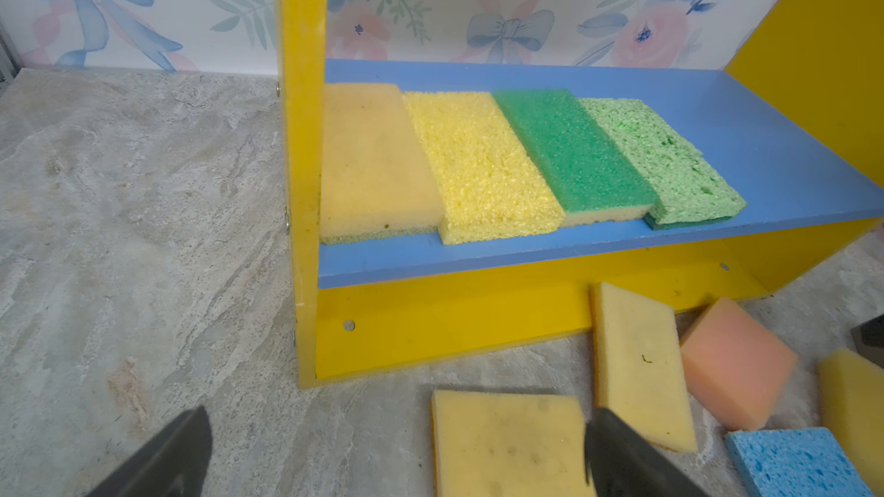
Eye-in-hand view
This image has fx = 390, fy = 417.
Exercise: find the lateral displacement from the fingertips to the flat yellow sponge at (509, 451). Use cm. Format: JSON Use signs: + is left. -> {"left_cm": -8.1}
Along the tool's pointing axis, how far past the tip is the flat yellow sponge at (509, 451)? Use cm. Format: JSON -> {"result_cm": 10.9}
